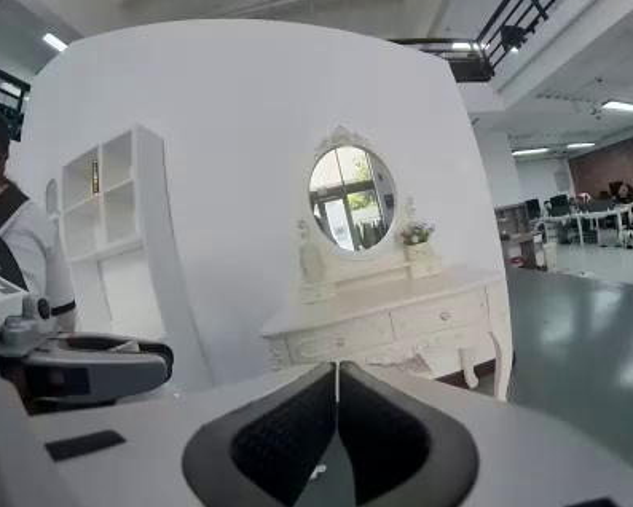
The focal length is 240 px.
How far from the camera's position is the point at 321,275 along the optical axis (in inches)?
45.64

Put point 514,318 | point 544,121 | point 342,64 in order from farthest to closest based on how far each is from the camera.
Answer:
point 544,121, point 514,318, point 342,64

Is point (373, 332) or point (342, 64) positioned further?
point (342, 64)

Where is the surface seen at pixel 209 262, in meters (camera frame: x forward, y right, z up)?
(1.281, -0.586, -0.048)

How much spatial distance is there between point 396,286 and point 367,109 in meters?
0.960

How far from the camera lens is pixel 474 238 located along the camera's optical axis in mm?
1182

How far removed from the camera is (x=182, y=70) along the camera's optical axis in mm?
1277

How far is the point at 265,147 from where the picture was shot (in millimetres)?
1239

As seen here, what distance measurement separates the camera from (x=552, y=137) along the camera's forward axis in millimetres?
3431

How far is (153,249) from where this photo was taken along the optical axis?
1.110m

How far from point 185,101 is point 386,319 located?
1.666m

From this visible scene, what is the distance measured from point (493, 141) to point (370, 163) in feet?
13.828

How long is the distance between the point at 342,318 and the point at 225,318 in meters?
0.739

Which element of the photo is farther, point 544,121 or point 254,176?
point 544,121

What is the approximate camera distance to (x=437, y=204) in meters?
1.179

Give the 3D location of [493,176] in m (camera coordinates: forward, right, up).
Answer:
(3.627, 3.225, 1.436)

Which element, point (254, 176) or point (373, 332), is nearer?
point (373, 332)

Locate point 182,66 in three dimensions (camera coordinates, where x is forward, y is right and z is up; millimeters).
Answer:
(1277, -923, 1236)

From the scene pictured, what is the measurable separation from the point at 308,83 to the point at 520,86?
3002 millimetres

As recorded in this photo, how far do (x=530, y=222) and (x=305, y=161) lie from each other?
16.132ft

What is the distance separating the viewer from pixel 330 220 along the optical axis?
1.244m

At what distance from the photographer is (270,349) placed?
34.10 inches

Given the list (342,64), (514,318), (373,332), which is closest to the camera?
(373,332)
